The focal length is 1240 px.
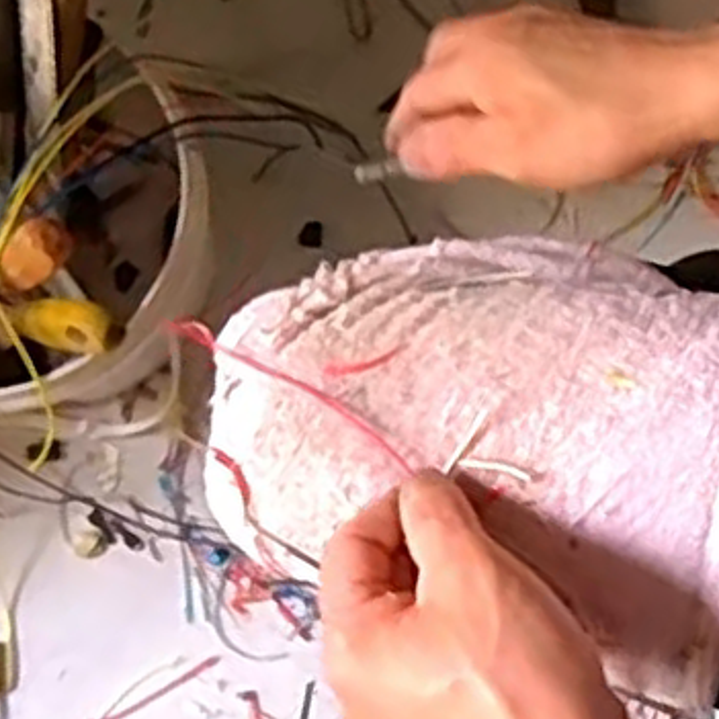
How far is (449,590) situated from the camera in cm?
39.0

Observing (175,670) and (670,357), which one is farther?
(175,670)

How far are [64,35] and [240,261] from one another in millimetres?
202

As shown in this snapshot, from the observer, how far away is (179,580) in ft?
2.71

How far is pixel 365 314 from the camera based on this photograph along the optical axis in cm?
49.1

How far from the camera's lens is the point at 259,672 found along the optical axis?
2.678ft

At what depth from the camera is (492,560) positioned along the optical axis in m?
0.39

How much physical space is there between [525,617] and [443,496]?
6.1cm

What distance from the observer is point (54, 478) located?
0.83 meters

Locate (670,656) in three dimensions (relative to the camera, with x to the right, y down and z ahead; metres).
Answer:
(0.113, 0.108, 0.450)

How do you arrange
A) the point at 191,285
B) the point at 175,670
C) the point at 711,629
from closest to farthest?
1. the point at 711,629
2. the point at 191,285
3. the point at 175,670

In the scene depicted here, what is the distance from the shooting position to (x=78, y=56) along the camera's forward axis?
0.70m

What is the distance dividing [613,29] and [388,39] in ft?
1.42

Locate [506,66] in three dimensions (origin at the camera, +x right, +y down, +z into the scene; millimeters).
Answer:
(55, -110, 458)

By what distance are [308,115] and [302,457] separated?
417mm

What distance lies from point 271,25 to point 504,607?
23.04 inches

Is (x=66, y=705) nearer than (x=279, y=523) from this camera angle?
No

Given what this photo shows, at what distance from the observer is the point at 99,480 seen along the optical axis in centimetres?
83.6

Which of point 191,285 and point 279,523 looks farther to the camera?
point 191,285

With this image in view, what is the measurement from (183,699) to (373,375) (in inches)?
16.51

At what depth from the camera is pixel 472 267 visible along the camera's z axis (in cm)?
51.1

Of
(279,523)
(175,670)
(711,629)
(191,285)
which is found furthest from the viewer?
(175,670)

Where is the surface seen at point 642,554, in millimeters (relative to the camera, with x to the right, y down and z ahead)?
(99, 68, 434)
